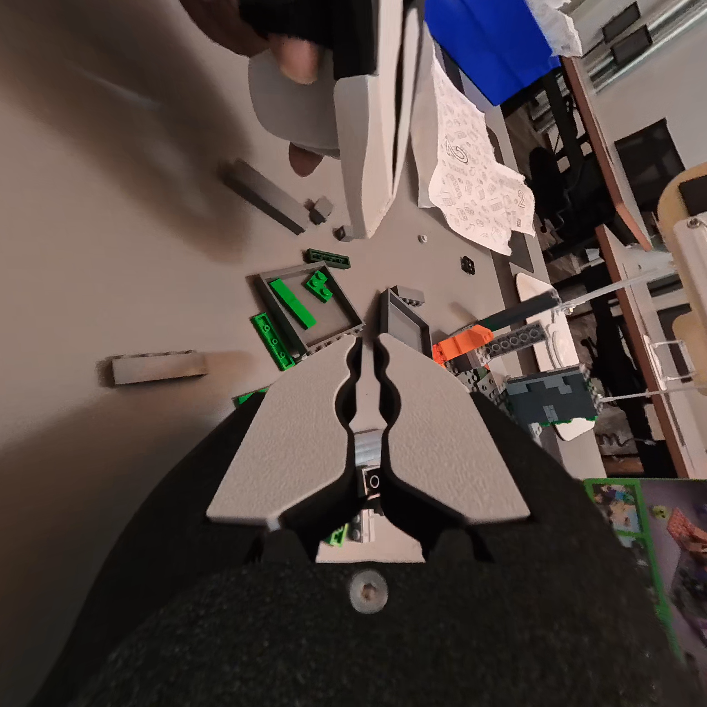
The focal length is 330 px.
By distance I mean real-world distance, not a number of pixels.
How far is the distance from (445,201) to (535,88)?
2.319 meters

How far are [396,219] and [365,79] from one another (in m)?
0.186

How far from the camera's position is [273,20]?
0.348ft

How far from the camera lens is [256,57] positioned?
127 millimetres

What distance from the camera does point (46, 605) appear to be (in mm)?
104

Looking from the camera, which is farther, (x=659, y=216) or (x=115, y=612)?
(x=659, y=216)

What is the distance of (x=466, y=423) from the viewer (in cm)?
8.3

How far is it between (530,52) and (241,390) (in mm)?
651

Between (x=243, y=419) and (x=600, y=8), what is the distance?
571.1 cm

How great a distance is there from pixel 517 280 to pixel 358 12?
0.391 m

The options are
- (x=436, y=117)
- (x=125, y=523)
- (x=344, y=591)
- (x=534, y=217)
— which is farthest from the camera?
(x=534, y=217)

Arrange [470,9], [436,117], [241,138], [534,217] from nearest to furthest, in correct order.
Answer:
[241,138]
[436,117]
[470,9]
[534,217]

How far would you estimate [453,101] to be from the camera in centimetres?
44.2

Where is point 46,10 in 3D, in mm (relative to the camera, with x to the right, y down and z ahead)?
(-134, -149, 154)

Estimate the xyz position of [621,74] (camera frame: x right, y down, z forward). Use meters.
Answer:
(3.070, -3.171, 3.693)

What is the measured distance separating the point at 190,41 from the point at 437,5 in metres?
0.407

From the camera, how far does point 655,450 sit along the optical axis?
121.6 centimetres

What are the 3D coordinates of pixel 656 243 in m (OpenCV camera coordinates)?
(3.121, -1.124, 3.258)

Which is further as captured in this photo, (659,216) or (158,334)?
(659,216)

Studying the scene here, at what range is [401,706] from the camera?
3.8 cm

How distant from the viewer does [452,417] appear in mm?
85

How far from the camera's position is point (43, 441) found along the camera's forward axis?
114 mm

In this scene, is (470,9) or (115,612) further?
(470,9)
